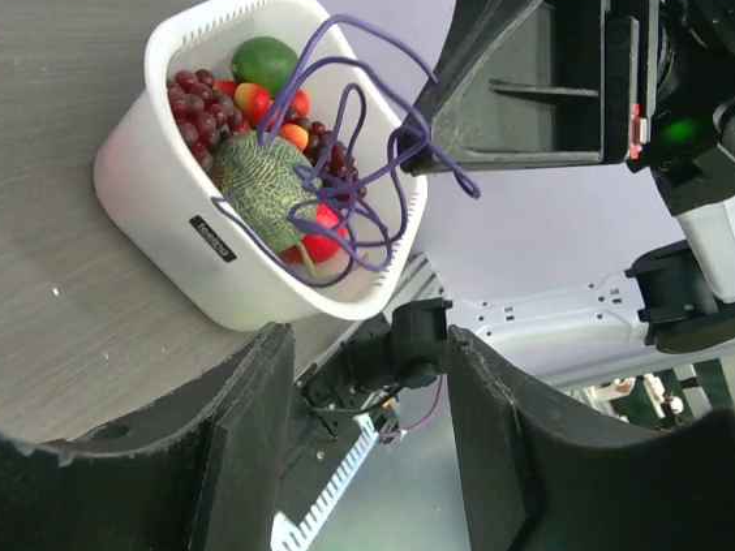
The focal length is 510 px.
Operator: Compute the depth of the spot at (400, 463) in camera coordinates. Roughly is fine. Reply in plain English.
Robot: Roughly 65cm from the viewpoint.
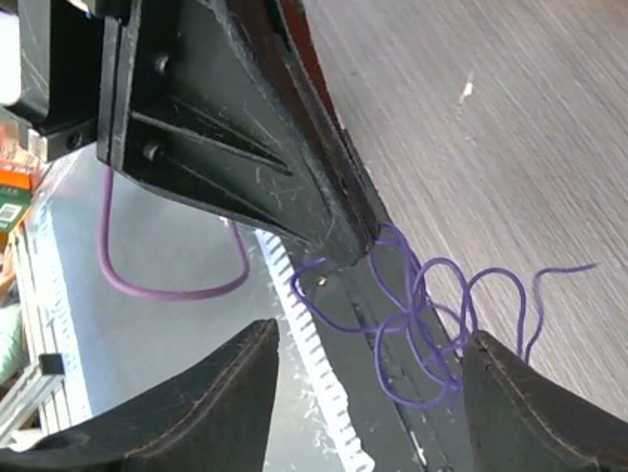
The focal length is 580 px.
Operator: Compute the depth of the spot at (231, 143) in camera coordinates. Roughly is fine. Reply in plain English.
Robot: Roughly 18cm from the viewpoint.
